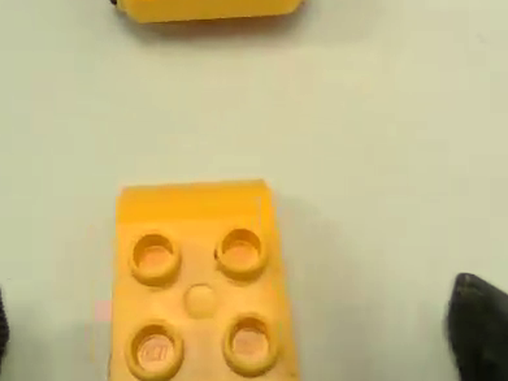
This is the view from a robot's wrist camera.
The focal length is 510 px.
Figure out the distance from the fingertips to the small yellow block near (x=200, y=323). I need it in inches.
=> 0.4 inches
